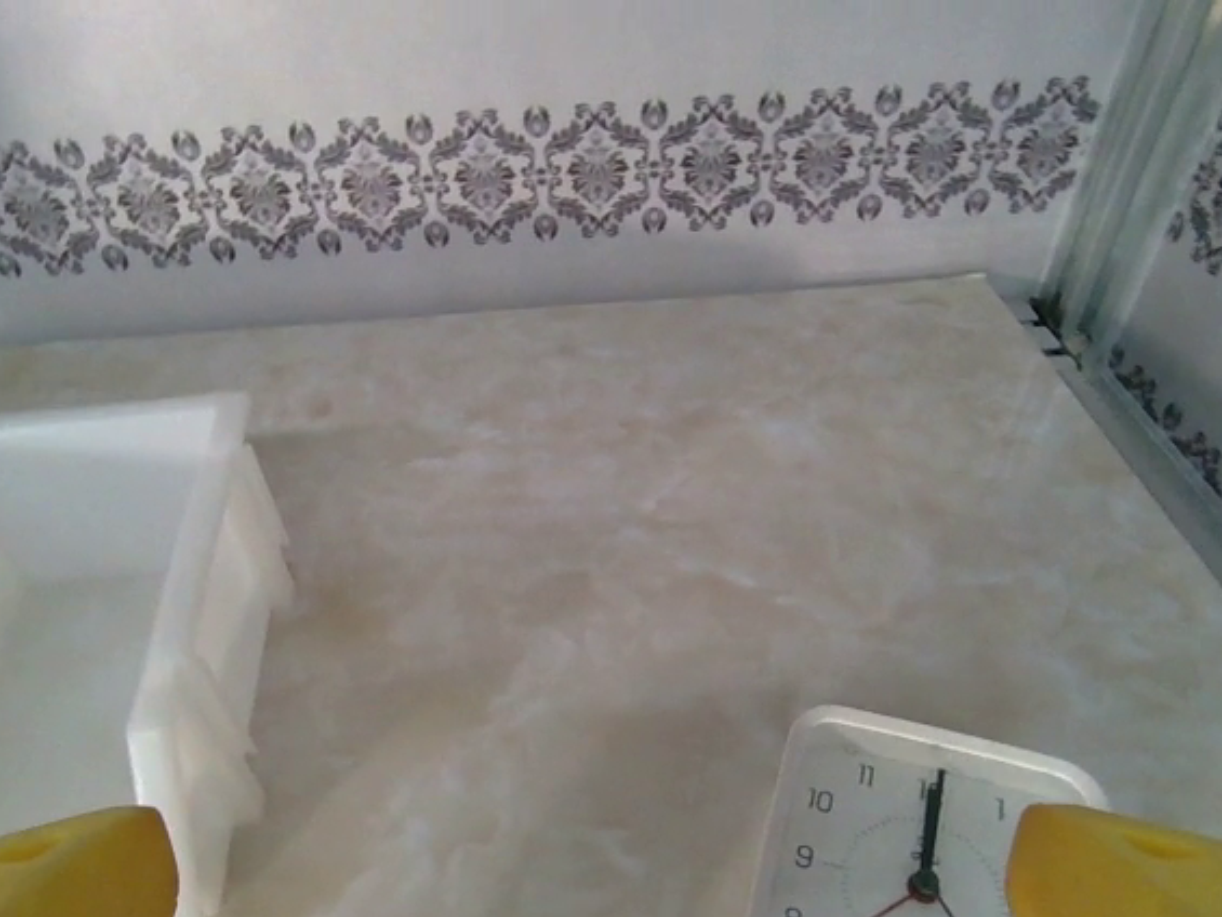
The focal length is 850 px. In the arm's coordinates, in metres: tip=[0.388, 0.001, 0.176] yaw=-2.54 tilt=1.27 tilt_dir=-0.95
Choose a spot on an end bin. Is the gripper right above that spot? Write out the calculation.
End bin: at (189, 649)
Going straight down, the gripper lands: below the picture
Error right in the picture ≈ -0.111 m
Error up in the picture ≈ 0.098 m
Picture right, in the arm's axes = (cos(yaw), sin(yaw)) = (cos(-2.54), sin(-2.54)) = (-0.824, -0.566)
Picture up, in the arm's axes = (-sin(yaw), cos(yaw)) = (0.566, -0.824)
Move = error right * picture right + error up * picture up = -0.111 * (-0.824, -0.566) + 0.098 * (0.566, -0.824) = (0.147, -0.018) m
Target = tip + move = (0.388, 0.001) + (0.147, -0.018) = (0.535, -0.017) m
Length of the move = sqrt(0.147^2 + (-0.018)^2) = 0.148 m
Lined up (within 0.02 m)? 0.148 >= 0.02, so no
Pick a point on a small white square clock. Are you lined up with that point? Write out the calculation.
Small white square clock: at (913, 898)
Going straight down, the gripper lands: below the picture
Error right in the picture ≈ 0.074 m
Error up in the picture ≈ 0.048 m
Picture right, in the arm's axes = (cos(yaw), sin(yaw)) = (cos(-2.54), sin(-2.54)) = (-0.824, -0.566)
Picture up, in the arm's axes = (-sin(yaw), cos(yaw)) = (0.566, -0.824)
Move = error right * picture right + error up * picture up = 0.074 * (-0.824, -0.566) + 0.048 * (0.566, -0.824) = (-0.034, -0.081) m
Target = tip + move = (0.388, 0.001) + (-0.034, -0.081) = (0.354, -0.080) m
Length of the move = sqrt((-0.034)^2 + (-0.081)^2) = 0.088 m
Lined up (within 0.02 m)? 0.088 >= 0.02, so no
